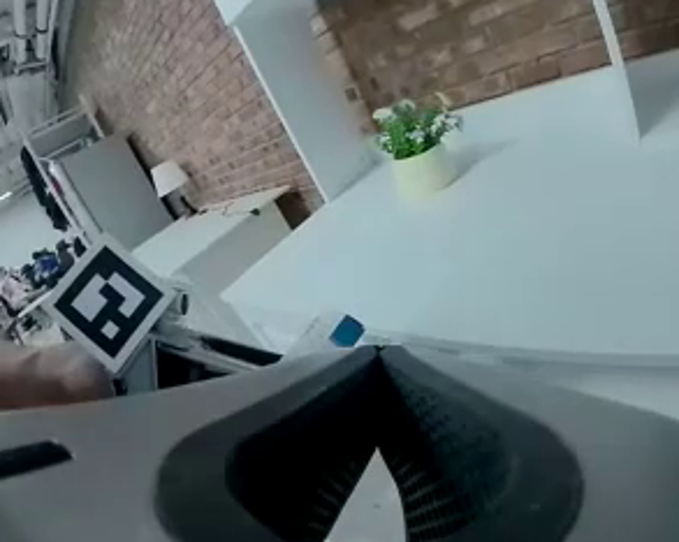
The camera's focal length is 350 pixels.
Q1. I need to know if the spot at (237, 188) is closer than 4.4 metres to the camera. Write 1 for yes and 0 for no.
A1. 1

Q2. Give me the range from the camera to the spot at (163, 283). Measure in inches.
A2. About 8.8 inches from the camera.

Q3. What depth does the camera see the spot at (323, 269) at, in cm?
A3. 61.4 centimetres or so.

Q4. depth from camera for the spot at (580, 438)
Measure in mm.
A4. 53 millimetres or so.

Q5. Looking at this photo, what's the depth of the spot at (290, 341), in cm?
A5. The depth is 66.5 centimetres.

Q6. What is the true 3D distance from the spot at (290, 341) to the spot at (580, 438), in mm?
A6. roughly 633 millimetres

